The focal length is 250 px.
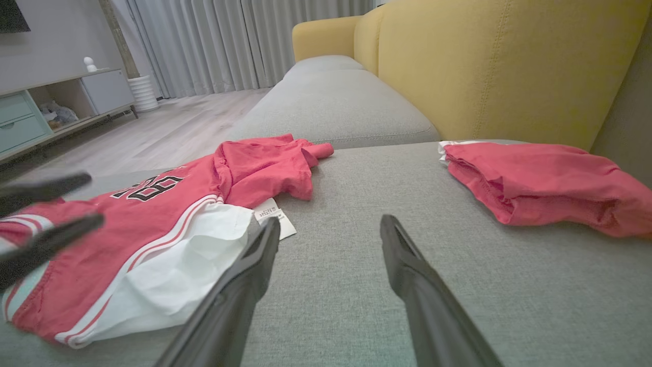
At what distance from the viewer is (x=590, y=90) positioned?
1.487 feet

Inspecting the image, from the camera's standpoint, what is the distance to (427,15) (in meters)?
0.68

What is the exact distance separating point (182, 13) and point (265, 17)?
987 mm

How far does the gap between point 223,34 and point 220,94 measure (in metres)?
0.69

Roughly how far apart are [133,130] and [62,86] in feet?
2.05

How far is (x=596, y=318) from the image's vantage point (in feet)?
0.49

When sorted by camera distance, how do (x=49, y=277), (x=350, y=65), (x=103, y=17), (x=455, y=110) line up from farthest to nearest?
(x=103, y=17)
(x=350, y=65)
(x=455, y=110)
(x=49, y=277)

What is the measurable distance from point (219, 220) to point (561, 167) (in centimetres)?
32.9

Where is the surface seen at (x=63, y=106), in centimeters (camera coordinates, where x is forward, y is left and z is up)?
(197.7, 218.7, 80.7)

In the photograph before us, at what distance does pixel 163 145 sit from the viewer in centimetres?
171.7

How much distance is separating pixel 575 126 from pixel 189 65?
3884 mm

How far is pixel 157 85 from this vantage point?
329.0cm

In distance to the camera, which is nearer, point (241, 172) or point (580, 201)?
point (580, 201)

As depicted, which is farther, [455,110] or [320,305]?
[455,110]

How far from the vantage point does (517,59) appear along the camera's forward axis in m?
0.43

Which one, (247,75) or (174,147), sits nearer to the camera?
(174,147)

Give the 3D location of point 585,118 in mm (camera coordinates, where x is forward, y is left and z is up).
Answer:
(485, -526, 175)

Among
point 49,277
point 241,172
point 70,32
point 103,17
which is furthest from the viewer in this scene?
point 103,17

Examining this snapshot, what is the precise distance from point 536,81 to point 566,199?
384mm

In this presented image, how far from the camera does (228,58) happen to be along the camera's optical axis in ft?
10.35

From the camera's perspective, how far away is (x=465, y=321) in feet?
0.21

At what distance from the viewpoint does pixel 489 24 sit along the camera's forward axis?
1.441 ft

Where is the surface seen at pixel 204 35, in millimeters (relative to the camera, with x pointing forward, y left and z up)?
(3018, 1496, 2068)
